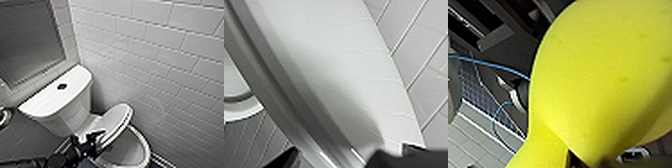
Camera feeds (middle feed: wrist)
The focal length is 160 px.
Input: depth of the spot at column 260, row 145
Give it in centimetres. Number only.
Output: 69.8
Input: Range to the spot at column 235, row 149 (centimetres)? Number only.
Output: 79.9
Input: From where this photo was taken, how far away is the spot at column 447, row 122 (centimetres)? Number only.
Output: 37.8
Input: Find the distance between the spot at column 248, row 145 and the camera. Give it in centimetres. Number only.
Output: 74.7
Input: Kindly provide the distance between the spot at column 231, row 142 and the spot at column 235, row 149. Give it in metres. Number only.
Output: 0.043
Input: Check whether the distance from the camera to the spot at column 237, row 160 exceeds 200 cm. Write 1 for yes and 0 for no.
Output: 0
